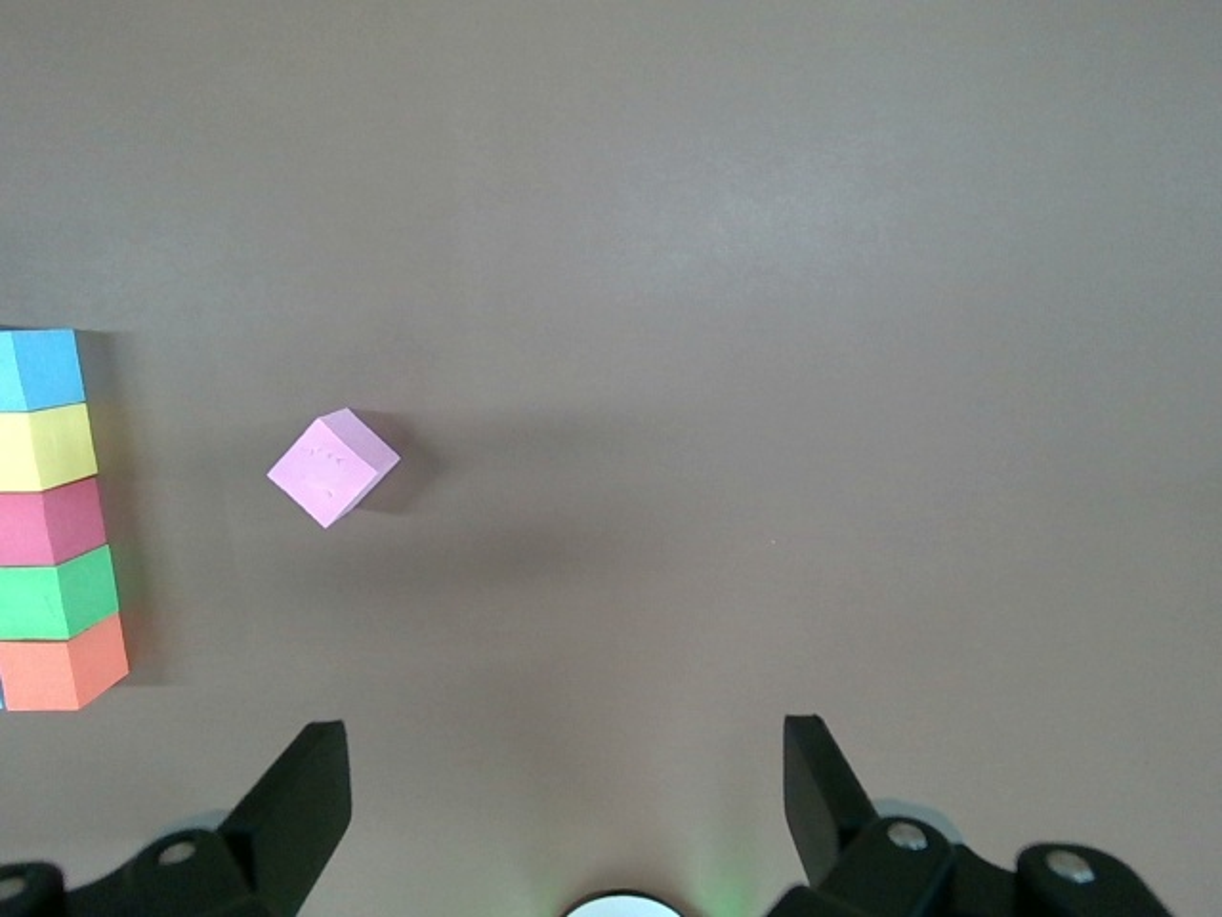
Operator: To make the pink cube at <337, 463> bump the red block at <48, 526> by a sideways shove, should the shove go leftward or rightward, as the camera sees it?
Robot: leftward
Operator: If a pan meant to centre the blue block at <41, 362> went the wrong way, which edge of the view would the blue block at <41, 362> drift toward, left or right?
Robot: left
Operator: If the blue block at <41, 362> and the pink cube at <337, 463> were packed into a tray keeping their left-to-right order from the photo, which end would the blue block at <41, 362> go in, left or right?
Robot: left
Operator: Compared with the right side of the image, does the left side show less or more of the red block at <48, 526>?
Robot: more
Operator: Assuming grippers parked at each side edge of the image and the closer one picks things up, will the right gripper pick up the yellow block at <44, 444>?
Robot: no
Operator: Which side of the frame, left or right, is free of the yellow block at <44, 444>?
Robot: right
